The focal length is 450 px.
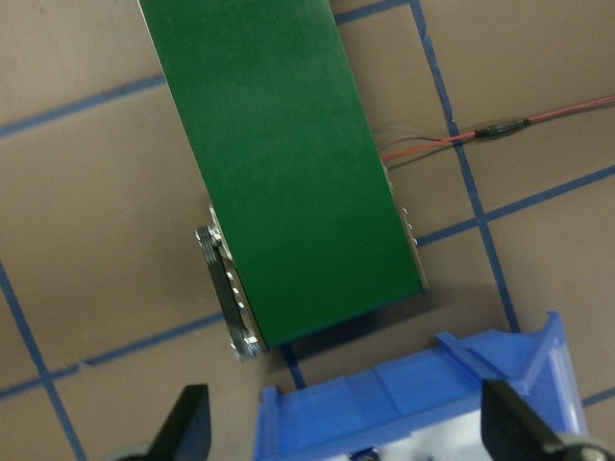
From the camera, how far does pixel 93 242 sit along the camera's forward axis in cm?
44.6

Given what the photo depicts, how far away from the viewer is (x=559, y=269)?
1.583ft

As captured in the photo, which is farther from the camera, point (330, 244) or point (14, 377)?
point (14, 377)

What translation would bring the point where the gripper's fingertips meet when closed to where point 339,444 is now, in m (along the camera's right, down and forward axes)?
(0.011, 0.102, 0.174)

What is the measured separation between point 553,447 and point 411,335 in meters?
0.375

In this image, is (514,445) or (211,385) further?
(211,385)

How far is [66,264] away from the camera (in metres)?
0.446

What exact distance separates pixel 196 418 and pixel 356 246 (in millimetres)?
276

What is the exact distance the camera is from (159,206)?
44.8cm

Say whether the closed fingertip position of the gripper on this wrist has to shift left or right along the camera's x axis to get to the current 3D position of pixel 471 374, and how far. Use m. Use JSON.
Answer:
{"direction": "right", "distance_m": 0.129}

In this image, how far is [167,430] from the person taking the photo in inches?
4.58

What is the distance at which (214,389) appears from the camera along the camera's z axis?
46.6 cm

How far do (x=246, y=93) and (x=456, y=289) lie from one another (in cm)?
29.3

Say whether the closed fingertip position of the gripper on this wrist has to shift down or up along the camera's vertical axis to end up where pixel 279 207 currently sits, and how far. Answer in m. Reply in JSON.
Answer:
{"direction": "up", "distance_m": 0.077}

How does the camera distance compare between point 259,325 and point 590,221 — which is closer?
point 259,325

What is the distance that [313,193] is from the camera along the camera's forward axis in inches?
15.21

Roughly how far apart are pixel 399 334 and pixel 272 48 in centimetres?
30.8

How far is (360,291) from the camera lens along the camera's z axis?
0.397 metres

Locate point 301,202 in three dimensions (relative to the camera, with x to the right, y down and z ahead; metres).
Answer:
(-0.007, -0.025, 0.386)

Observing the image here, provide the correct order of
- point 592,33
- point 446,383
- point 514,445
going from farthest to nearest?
point 592,33, point 446,383, point 514,445

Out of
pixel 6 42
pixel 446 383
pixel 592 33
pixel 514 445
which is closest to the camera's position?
pixel 514 445

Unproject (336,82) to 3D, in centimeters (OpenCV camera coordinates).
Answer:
(2.3, -12.6, 37.9)

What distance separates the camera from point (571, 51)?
0.464 m

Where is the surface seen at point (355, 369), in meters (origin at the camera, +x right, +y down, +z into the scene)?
(0.048, 0.147, 0.473)

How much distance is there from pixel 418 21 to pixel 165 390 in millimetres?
458

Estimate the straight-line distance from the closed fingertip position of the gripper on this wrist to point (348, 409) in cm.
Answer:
25.5

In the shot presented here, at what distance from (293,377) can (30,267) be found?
0.943 ft
